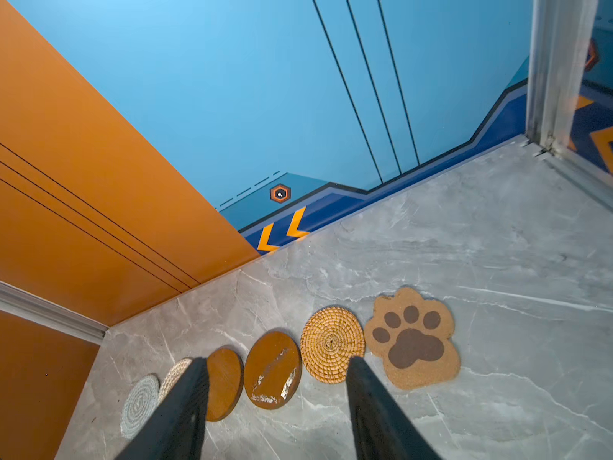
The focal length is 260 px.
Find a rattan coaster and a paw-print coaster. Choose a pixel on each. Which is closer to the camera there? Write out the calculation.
Rattan coaster: at (332, 337), depth: about 40.7 cm
Paw-print coaster: at (409, 329), depth: about 35.6 cm
Compare the depths: 35.6 < 40.7
Closer to the camera: paw-print coaster
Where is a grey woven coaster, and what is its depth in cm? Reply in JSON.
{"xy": [141, 403], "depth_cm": 54.0}
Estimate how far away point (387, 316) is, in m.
0.38
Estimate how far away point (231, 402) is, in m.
0.43
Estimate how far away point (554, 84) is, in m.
0.39
